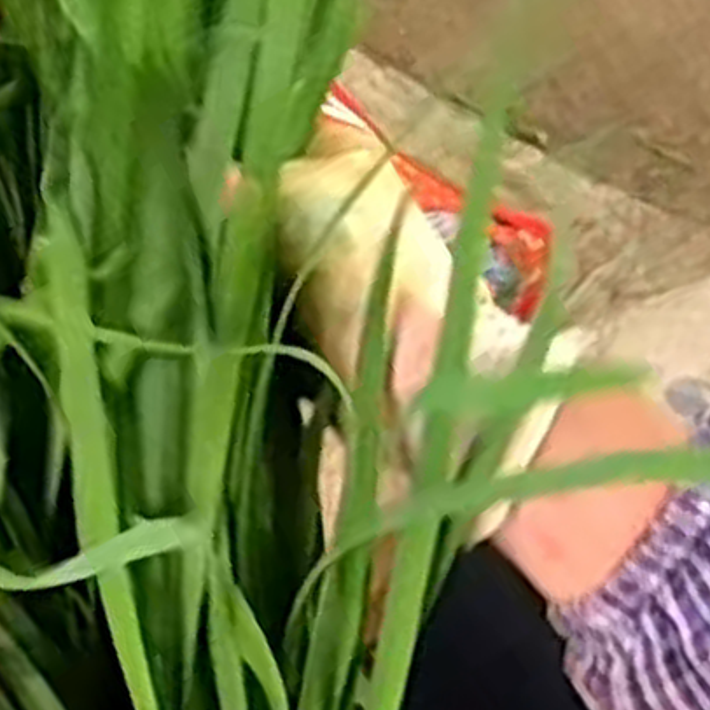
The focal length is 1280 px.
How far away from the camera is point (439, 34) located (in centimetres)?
138.0

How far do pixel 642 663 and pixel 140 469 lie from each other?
5.41 inches

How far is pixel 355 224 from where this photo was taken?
1.103 feet

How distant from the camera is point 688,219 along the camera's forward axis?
3.994 feet

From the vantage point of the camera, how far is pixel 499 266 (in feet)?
2.522

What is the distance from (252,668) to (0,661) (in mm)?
62

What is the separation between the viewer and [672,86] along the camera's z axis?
1.379m

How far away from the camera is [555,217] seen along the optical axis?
1239mm

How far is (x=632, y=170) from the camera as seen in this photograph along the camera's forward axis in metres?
1.299

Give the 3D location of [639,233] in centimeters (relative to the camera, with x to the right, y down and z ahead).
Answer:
(25.3, -11.2, 119.4)

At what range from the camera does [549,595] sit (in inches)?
14.30

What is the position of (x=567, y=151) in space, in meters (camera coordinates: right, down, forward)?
(0.209, -0.205, 1.305)

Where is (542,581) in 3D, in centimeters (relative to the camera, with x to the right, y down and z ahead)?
(5.0, 6.0, 36.2)

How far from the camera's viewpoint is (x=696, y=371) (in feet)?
3.654

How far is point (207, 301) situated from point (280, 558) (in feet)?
0.307
